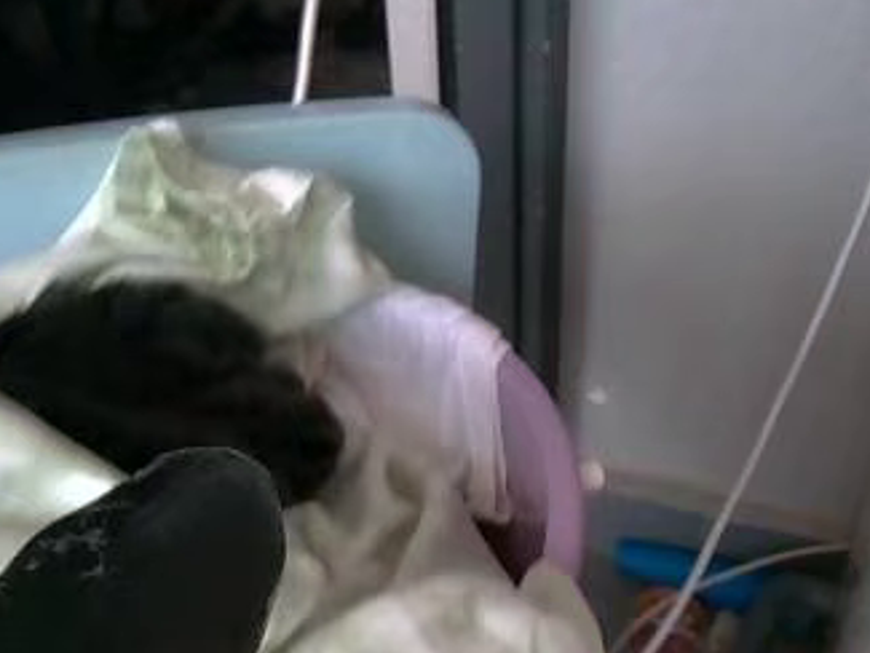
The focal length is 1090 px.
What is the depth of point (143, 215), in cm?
48.6
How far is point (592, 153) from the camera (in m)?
0.937
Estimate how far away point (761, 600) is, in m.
1.040
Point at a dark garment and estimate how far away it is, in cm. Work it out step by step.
Pixel: (140, 367)
Edge pixels: (35, 303), (325, 480)
Size in the image = sqrt((325 - 35)^2 + (480 - 303)^2) = 340 px
Actual size: about 13.2 cm
Distance from the camera = focal length * actual size / size in the image = 1090 * 13.2 / 340 = 42.3 cm
